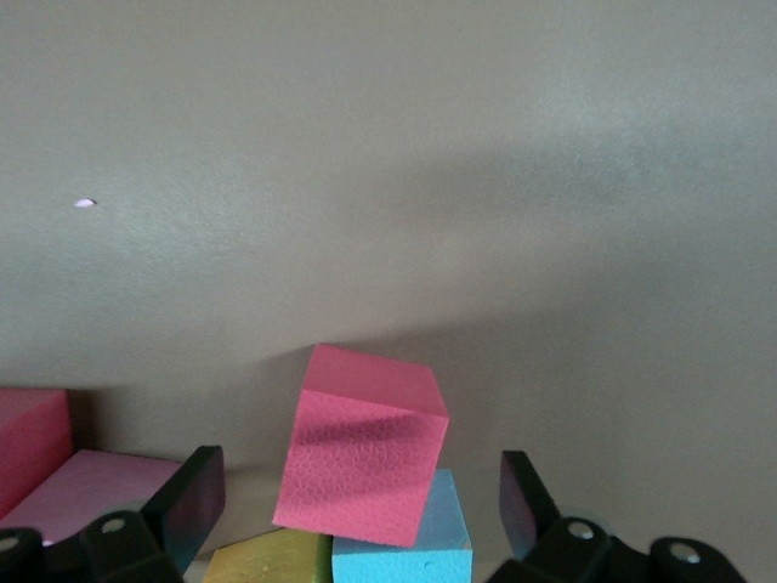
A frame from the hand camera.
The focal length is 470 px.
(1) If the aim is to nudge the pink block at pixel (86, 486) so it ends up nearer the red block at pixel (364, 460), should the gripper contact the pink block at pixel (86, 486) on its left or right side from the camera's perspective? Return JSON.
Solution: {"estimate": "left"}
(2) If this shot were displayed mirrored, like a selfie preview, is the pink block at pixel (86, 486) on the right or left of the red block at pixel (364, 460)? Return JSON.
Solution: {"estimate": "right"}
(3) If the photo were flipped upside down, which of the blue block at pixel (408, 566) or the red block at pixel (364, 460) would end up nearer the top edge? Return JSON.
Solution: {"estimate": "the blue block"}
